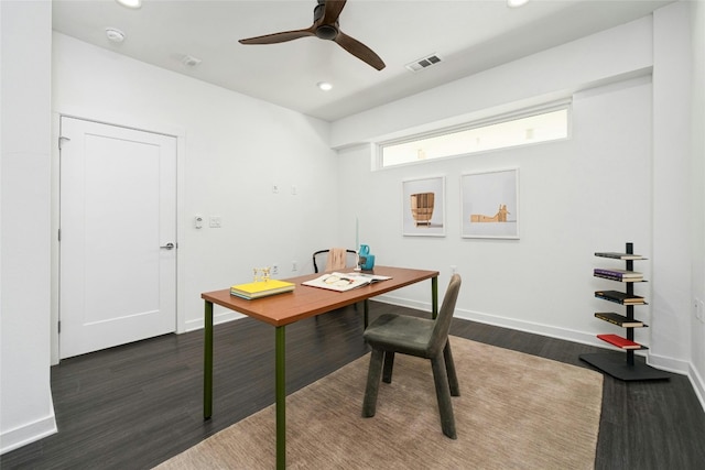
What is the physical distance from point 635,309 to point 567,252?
2.20ft

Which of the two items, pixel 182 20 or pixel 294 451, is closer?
pixel 294 451

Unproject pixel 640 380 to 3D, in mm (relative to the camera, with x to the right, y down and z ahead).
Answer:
(2035, 1027, 2131)

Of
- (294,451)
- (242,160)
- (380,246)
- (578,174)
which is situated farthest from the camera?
(380,246)

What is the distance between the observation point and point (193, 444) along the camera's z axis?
155 cm

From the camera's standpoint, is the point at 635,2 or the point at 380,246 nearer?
the point at 635,2

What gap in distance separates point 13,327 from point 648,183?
14.5 feet

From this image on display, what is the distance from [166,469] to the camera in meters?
1.38

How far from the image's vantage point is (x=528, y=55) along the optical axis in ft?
9.66

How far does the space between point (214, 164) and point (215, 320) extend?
5.95ft

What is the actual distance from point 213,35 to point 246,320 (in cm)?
293

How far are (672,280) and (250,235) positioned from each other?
13.3 ft

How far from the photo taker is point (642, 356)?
8.40 ft

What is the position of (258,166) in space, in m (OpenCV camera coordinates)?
(-1.22, -0.88, 3.90)

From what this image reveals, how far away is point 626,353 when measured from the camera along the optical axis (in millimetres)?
2525

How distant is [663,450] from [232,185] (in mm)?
4051

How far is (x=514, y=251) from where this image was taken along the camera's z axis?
10.7 ft

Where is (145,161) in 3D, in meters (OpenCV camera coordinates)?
(-2.05, -0.73, 3.00)

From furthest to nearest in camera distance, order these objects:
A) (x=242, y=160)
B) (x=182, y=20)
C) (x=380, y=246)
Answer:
1. (x=380, y=246)
2. (x=242, y=160)
3. (x=182, y=20)

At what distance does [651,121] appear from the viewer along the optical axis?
2.51 meters

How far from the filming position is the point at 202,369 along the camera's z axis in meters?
2.38

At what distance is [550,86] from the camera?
9.28 feet

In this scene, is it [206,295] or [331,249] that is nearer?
[206,295]
